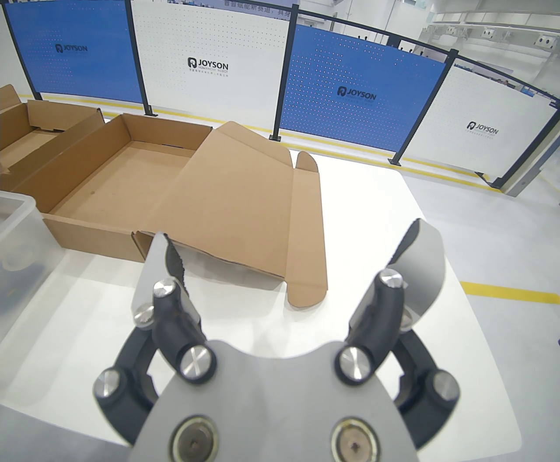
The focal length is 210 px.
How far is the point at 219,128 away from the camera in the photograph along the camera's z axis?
1.535 ft

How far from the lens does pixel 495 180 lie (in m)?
2.459

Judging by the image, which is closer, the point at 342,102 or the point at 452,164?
the point at 342,102

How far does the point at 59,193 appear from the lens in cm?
33.8

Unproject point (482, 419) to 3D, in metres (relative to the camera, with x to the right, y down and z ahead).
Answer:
(0.246, 0.239, 0.218)

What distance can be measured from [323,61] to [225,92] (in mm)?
1056

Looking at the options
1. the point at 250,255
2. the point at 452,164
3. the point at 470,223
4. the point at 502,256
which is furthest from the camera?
the point at 452,164

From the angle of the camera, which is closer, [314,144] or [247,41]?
[247,41]

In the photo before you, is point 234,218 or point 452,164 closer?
point 234,218

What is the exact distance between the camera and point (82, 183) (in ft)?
1.240

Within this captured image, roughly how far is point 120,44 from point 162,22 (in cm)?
53.8

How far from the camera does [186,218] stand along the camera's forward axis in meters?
0.286

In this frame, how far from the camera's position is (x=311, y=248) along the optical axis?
1.169 ft

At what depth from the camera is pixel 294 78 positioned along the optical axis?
2.044 m

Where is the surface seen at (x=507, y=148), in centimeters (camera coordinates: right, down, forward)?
(263.7, -84.6, 221.4)

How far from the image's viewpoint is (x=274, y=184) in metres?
0.433

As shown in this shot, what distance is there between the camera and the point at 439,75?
1852 millimetres

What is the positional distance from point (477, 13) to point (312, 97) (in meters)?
2.555

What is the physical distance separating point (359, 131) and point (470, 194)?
55.86 inches

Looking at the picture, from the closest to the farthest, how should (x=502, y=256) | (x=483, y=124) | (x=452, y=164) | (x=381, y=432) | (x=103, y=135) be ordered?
(x=381, y=432), (x=103, y=135), (x=502, y=256), (x=483, y=124), (x=452, y=164)

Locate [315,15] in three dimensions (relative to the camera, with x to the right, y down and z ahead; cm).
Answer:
(32.3, -185.0, 176.1)

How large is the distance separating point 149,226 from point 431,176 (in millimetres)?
2912

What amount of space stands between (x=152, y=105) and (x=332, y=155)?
2182 millimetres
